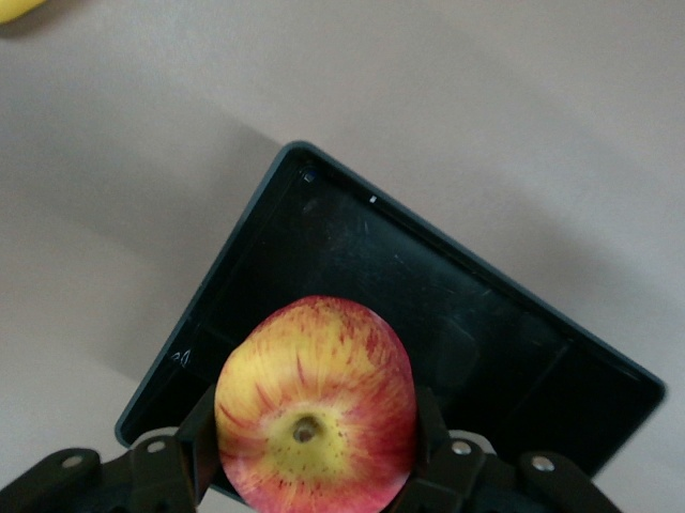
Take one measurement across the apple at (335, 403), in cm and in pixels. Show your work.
Actual size ≈ 6.4 cm
Opposite edges: (214, 403), (415, 403)
Apparent size = 415 − 214 = 201 px
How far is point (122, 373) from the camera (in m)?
0.375
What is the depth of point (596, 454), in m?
0.313
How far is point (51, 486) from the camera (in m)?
0.094
